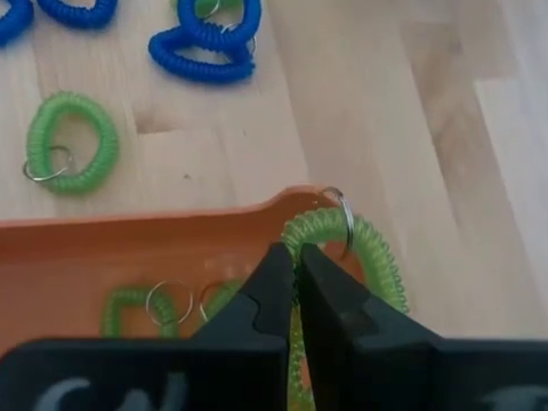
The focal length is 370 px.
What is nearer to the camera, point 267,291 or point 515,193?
point 267,291

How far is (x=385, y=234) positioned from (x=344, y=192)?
3.6cm

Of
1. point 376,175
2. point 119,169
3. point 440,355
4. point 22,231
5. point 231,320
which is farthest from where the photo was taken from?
point 376,175

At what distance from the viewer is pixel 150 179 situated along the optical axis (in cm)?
20.0

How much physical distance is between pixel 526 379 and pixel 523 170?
0.890 feet

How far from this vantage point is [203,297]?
19.2 cm

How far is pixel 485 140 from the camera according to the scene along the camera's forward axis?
0.26 m

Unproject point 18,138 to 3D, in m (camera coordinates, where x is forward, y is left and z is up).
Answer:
(0.188, 0.133, 0.035)

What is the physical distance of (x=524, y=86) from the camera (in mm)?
274

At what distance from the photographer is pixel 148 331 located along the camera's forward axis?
0.600 ft

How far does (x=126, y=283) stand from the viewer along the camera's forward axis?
18.5 centimetres

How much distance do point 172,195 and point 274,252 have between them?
120mm

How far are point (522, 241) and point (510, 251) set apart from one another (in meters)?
0.01

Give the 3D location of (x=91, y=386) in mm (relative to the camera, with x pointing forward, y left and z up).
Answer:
(35, 18, -17)

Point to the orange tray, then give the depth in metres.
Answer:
(0, 274), 0.172 metres

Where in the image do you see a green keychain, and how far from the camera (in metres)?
(355, 247), 0.109 metres

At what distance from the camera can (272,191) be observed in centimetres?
21.5

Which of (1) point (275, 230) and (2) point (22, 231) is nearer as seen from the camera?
(2) point (22, 231)

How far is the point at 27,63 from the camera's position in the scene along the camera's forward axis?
196 mm
